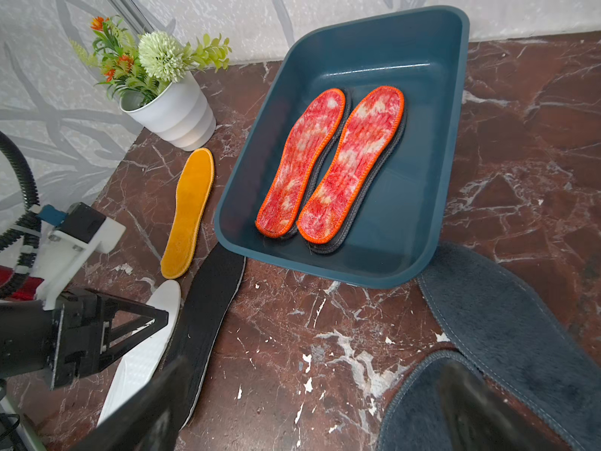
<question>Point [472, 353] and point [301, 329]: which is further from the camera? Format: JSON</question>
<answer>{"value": "point [301, 329]"}</answer>
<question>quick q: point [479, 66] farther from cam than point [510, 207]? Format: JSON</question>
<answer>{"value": true}</answer>
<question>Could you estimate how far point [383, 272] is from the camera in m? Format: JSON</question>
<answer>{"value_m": 0.275}</answer>
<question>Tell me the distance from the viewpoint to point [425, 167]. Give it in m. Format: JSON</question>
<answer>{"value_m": 0.305}</answer>
